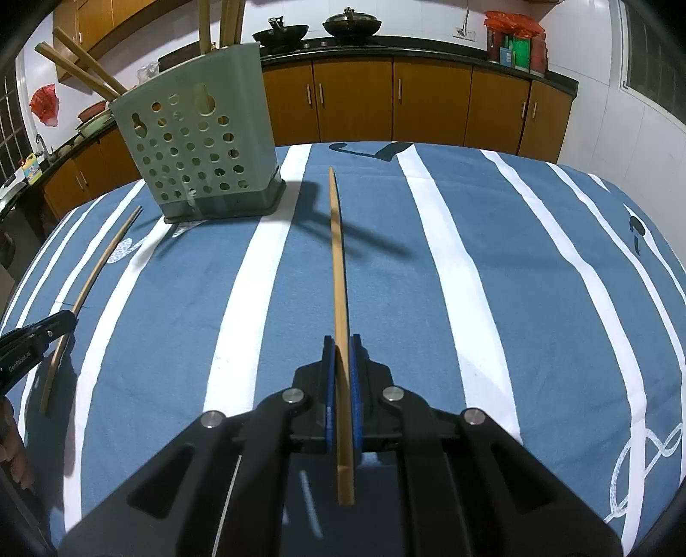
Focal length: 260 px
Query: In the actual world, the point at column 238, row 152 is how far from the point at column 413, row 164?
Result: ~0.186 m.
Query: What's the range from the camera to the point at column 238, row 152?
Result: ~0.172 m.
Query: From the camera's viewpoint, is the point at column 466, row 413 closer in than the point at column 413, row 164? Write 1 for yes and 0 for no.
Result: 1
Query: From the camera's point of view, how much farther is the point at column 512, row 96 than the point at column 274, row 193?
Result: ~0.718 m.
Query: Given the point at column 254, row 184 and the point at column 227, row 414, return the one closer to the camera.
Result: The point at column 227, row 414.
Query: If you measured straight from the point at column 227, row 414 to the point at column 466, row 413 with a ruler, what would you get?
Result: ~0.109 m.
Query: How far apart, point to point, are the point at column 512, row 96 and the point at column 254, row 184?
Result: ~1.555 m.
